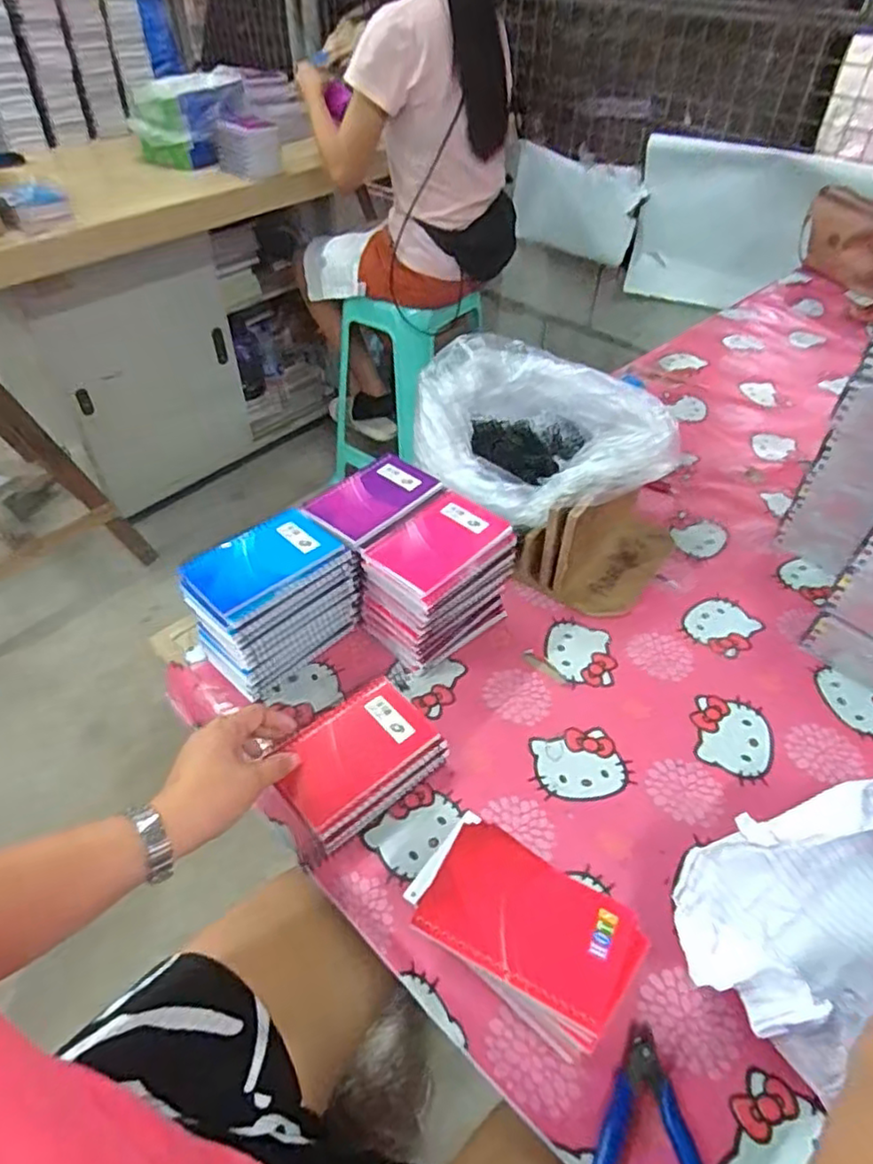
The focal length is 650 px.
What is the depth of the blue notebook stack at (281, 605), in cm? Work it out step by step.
Edges: (207, 658), (346, 544)
True span ≈ 18.1 cm
Span in the image = √((346 − 207)² + (658 − 544)²) = 180 px
Depth = focal length × true span / span in the image = 650 × 18.1 / 180 = 65.4 cm
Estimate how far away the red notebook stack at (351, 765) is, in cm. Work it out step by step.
Edges: (295, 813), (420, 710)
True span ≈ 14.5 cm
Span in the image = √((420 − 295)² + (813 − 710)²) = 162 px
Depth = focal length × true span / span in the image = 650 × 14.5 / 162 = 58.2 cm
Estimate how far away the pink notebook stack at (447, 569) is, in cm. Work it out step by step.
Edges: (368, 632), (510, 526)
True span ≈ 18.6 cm
Span in the image = √((510 − 368)² + (632 − 526)²) = 177 px
Depth = focal length × true span / span in the image = 650 × 18.6 / 177 = 68.3 cm
